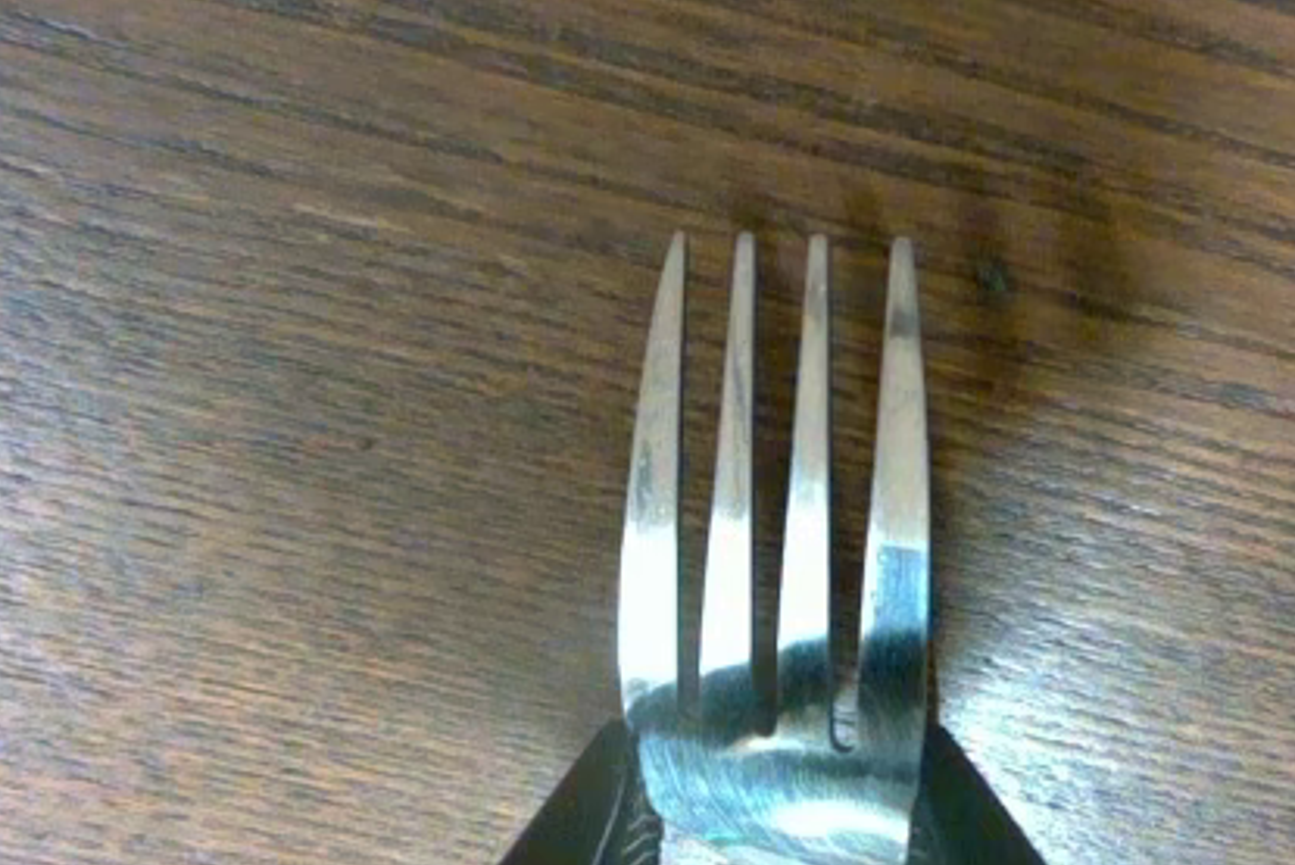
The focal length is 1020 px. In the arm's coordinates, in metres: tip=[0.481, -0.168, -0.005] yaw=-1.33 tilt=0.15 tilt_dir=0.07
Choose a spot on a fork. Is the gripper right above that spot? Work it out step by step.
Fork: at (794, 797)
Going straight down, the gripper lands at: (765, 770)
Error right in the image ≈ 0.003 m
Error up in the image ≈ -0.002 m
Image right, in the arm's axes = (cos(yaw), sin(yaw)) = (cos(-1.33), sin(-1.33)) = (0.238, -0.971)
Image up, in the arm's axes = (-sin(yaw), cos(yaw)) = (0.971, 0.238)
Move = error right · image right + error up · image up = 0.003 · (0.238, -0.971) + (-0.002) · (0.971, 0.238) = (-0.001, -0.003) m
New position = tip + move = (0.481, -0.168) + (-0.001, -0.003) = (0.480, -0.171) m
Length of the move = √((-0.001)² + (-0.003)²) = 0.003 m
Lined up (within 0.02 m)? 0.003 < 0.02, so yes
